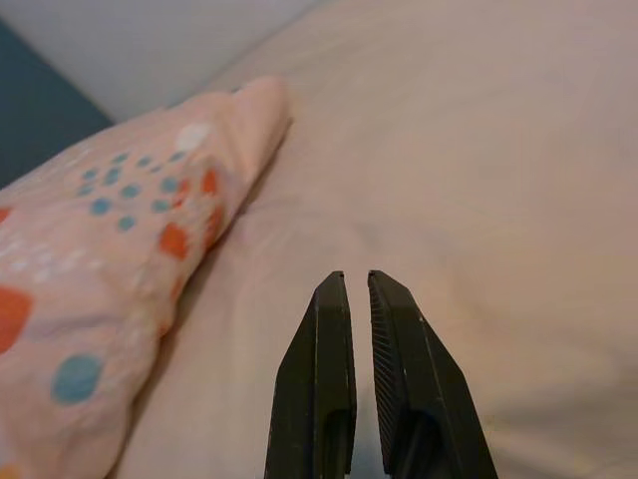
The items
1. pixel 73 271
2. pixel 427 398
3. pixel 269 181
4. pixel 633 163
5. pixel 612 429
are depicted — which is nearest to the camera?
pixel 427 398

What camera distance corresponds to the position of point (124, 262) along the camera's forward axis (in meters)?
0.286

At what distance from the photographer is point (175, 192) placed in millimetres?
339

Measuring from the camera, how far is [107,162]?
0.363 meters

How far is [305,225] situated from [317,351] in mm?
241

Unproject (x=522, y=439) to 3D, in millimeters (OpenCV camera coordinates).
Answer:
(77, 78, 152)

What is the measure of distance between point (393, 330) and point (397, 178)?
22.6cm

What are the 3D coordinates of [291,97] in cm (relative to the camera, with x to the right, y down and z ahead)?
(-3.6, -18.2, 53.9)

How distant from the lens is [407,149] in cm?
31.2

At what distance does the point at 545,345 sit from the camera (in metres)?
0.157

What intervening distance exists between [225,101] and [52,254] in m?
0.242

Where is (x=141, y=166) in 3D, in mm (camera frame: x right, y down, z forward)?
(-152, -58, 347)

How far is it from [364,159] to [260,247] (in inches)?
4.43

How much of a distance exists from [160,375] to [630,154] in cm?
30.4

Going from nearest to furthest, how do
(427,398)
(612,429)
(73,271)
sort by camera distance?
(427,398)
(612,429)
(73,271)

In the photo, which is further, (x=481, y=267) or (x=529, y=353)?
(x=481, y=267)

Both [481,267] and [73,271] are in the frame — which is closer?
[481,267]

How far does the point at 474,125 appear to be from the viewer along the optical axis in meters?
0.286

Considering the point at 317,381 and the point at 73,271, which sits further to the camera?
the point at 73,271

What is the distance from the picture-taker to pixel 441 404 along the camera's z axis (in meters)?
0.066

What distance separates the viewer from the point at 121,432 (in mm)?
246

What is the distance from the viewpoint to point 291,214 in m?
0.336
